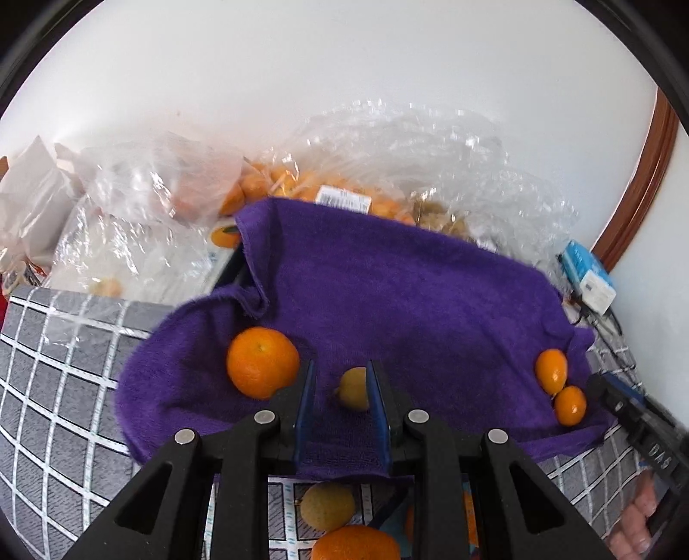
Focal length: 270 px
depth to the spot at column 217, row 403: 11.3 centimeters
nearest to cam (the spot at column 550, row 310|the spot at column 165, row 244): the spot at column 165, row 244
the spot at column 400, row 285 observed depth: 23.1 centimeters
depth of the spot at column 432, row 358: 18.3 centimeters
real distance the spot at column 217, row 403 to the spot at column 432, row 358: 14.6 centimeters
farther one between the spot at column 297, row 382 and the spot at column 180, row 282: the spot at column 180, row 282
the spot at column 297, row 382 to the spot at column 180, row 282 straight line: 13.7 centimeters
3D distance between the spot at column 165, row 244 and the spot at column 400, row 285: 20.3 centimeters
